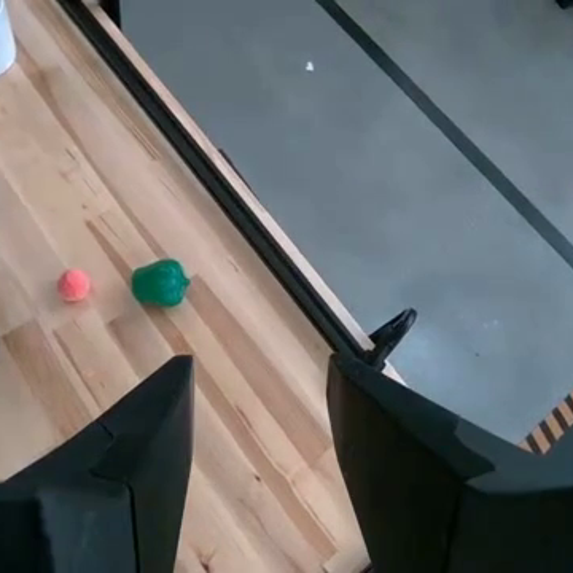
In which direction, rightward or leftward from the camera, would a sideways sweep of the green pepper at [161, 284] bring it into contact with the dark edge strip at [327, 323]? Return JSON.
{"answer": "rightward"}
For a viewer looking at a mirror reflection of this photo, which item sits on the left-hand side, the dark edge strip or the green pepper at [161, 284]? Return JSON.
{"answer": "the dark edge strip"}
